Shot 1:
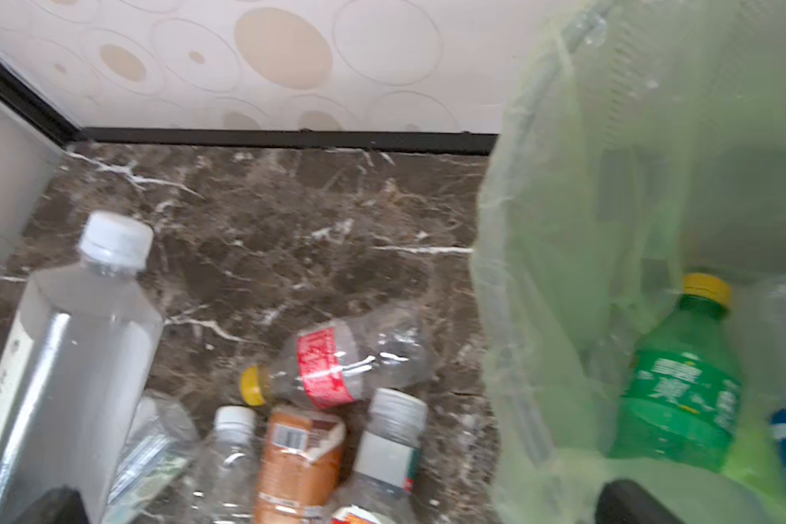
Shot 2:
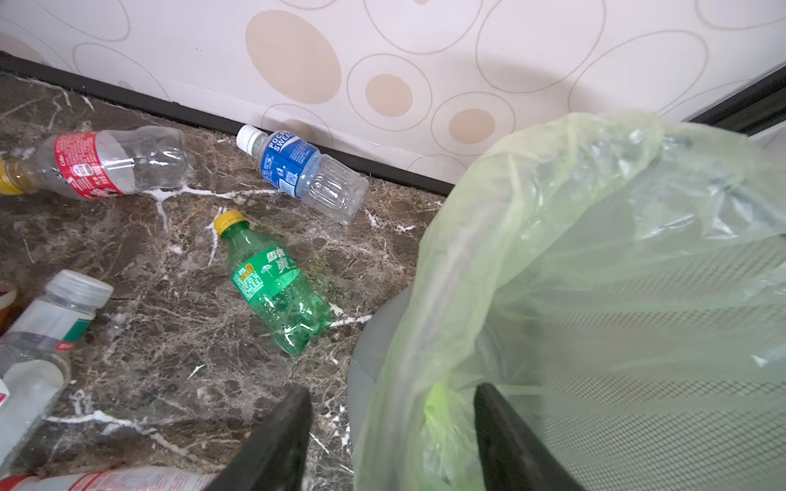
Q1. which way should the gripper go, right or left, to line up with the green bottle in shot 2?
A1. left

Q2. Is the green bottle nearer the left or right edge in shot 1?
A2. right

